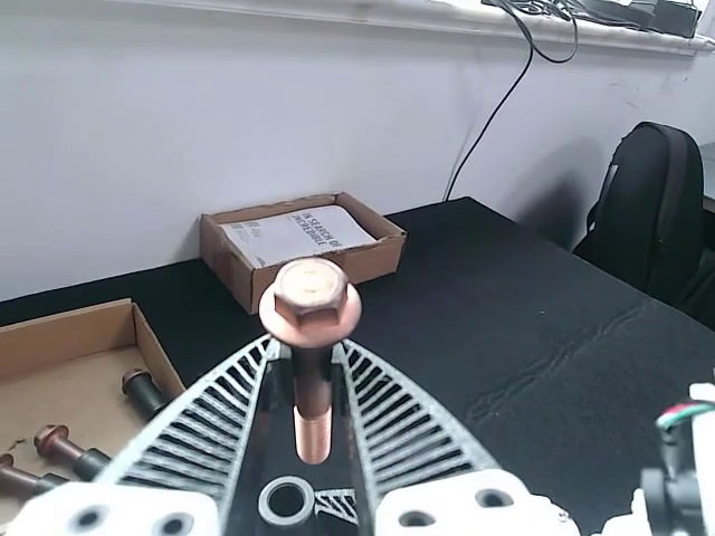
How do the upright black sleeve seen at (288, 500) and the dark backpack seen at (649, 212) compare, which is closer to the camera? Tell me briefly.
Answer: Closer: the upright black sleeve
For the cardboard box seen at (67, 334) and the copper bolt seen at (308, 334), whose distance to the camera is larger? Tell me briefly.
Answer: The cardboard box sits farther back.
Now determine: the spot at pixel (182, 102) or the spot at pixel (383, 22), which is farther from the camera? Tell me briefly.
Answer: Probably the spot at pixel (383, 22).
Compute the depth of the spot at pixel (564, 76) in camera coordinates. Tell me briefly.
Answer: The depth is 805 mm.
